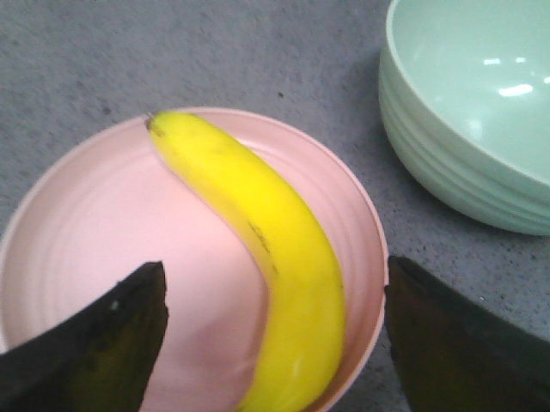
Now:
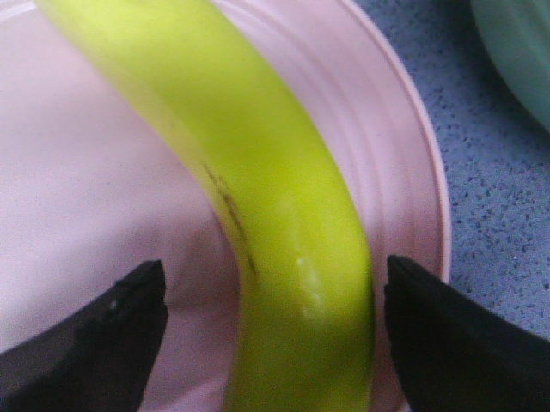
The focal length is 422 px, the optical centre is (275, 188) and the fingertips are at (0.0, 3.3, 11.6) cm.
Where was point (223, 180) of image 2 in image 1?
[259, 228]
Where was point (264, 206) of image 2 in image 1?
[280, 234]
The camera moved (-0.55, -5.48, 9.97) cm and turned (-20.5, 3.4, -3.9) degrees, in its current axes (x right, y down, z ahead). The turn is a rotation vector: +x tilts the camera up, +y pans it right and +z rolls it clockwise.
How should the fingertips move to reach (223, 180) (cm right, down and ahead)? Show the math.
In image 1: (259, 228)
Lens distortion: small
With the camera's turn undone = (259, 228) rotated by (20.5, -3.4, 3.9) degrees = (235, 72)
Parallax in y = 72 - 180 = -108 px
Pixels from centre = 72 - 188 = -116 px
Depth = (focal length * move down - pixels from centre * move ahead) / parallax = (422 * (-5.48) - (-116) * 9.97) / (-108) = (-2312.56 - (-1156.52)) / (-108) = -1156.04 / (-108) = 10.7 cm
Right of the camera = (x - centre x) * depth / focal length = (223 - 275) * 10.7 / 422 = -1.3 cm
Down from the camera = (y - centre y) * depth / focal length = (180 - 188) * 10.7 / 422 = -0.2 cm
From the fingertips = (right, down, depth) - fingertips = (-1.3, -0.2, 10.7) - (0.0, 3.3, 11.6) = (-1.3, -3.5, -0.9) cm
Is that point where the fingertips would close? no
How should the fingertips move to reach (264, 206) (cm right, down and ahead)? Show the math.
In image 1: (280, 234)
Lens distortion: small
With the camera's turn undone = (280, 234) rotated by (20.5, -3.4, 3.9) degrees = (257, 80)
Parallax in y = 80 - 206 = -126 px
Pixels from centre = 80 - 188 = -108 px
Depth = (focal length * move down - pixels from centre * move ahead) / parallax = (422 * (-5.48) - (-108) * 9.97) / (-126) = (-2312.56 - (-1076.76)) / (-126) = -1235.8 / (-126) = 9.8 cm
Right of the camera = (x - centre x) * depth / focal length = (264 - 275) * 9.8 / 422 = -0.3 cm
Down from the camera = (y - centre y) * depth / focal length = (206 - 188) * 9.8 / 422 = 0.4 cm
From the fingertips = (right, down, depth) - fingertips = (-0.3, 0.4, 9.8) - (0.0, 3.3, 11.6) = (-0.3, -2.9, -1.8) cm
Is that point where the fingertips would close? no
